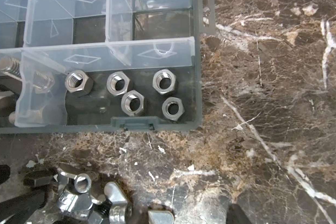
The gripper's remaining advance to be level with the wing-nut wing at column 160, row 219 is 0.053 meters.
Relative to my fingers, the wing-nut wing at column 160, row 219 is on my left.
